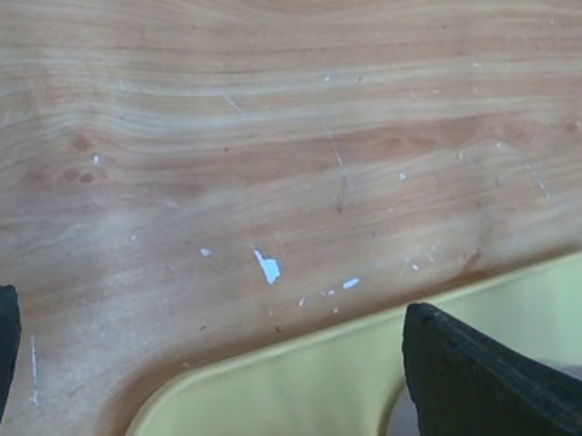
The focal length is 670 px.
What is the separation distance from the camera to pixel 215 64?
24.1cm

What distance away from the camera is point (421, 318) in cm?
13.9

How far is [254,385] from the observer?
0.798 feet

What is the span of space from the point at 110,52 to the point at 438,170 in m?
0.16

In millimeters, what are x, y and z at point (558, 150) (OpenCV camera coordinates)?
(140, -35, 371)

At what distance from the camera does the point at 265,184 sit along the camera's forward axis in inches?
9.98

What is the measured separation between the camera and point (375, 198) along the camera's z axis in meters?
0.29

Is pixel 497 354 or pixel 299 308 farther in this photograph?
pixel 299 308

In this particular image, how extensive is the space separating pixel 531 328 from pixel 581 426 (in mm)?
280

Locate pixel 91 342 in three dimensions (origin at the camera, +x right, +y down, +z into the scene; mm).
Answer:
(-64, 40, 210)

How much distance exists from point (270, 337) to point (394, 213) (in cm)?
8.1

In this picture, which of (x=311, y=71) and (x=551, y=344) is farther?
(x=551, y=344)

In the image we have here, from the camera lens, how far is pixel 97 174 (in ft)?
0.70

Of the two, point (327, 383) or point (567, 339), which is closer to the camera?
point (327, 383)

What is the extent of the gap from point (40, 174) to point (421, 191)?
170mm

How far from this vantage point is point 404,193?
0.30 meters

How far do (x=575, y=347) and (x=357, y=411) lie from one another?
0.512ft

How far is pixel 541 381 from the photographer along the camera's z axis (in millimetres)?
101

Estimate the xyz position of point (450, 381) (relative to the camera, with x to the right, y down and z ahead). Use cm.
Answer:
(2.8, 2.9, 12.2)

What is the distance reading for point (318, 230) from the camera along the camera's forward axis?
269 mm

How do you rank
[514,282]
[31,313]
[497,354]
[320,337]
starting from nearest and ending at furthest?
1. [497,354]
2. [31,313]
3. [320,337]
4. [514,282]

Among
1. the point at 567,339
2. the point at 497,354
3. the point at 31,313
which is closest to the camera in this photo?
the point at 497,354

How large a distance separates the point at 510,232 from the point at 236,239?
162 mm
